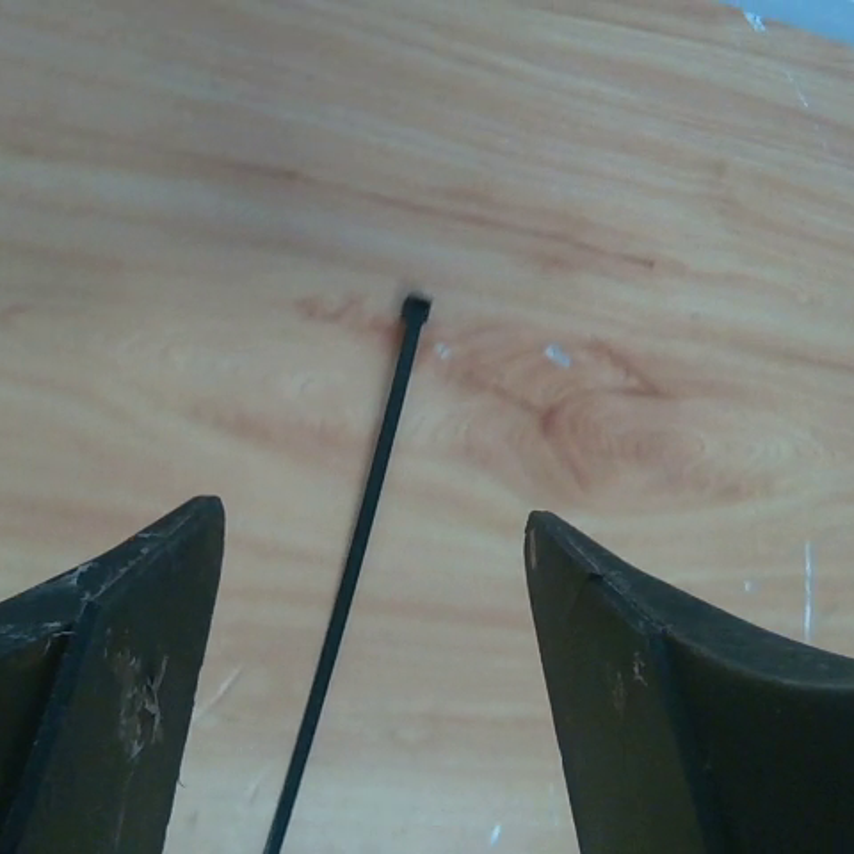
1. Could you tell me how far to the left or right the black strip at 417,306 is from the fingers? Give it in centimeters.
Right 1.2 centimeters
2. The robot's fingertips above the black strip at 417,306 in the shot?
No
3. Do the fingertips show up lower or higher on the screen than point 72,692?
Higher
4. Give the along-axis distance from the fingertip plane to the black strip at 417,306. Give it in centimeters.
Around 8.9 centimeters
